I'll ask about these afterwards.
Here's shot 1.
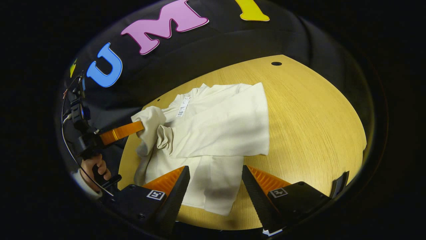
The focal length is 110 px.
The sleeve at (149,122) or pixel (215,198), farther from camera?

Probably the sleeve at (149,122).

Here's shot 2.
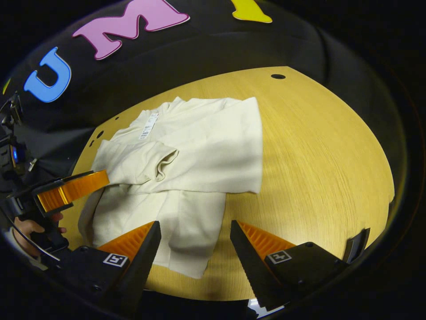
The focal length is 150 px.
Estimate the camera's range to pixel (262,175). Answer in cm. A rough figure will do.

It's 21 cm away.

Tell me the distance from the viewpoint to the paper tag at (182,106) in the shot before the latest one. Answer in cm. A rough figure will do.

It's 43 cm away.

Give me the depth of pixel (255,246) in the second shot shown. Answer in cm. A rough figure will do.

Roughly 9 cm.

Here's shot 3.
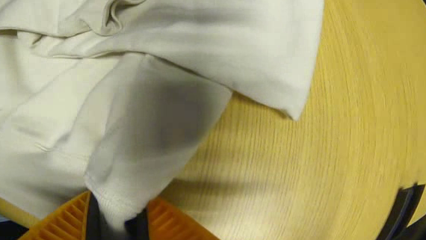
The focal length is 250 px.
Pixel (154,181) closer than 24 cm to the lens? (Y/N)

Y.

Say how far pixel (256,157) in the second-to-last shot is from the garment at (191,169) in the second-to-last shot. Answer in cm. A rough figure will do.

Looks like 11 cm.

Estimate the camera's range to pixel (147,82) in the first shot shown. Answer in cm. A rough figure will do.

The depth is 54 cm.

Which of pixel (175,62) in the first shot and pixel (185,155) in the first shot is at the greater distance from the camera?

I think pixel (175,62) in the first shot.

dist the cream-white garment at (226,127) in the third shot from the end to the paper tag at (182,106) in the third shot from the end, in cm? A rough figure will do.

I get 25 cm.

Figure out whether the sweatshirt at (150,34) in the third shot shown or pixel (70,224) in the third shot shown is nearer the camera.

Pixel (70,224) in the third shot shown, by the look of it.

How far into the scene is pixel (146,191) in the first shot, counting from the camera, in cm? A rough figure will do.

That's 6 cm.

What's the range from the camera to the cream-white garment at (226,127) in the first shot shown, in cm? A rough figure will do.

It's roughly 26 cm from the lens.

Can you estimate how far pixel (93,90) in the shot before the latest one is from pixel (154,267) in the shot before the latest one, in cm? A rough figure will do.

Roughly 75 cm.

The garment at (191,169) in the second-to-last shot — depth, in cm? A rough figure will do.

It's roughly 24 cm from the lens.

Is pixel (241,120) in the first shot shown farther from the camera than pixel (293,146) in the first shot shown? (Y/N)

Y.

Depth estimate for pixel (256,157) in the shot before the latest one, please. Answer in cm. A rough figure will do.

Roughly 21 cm.

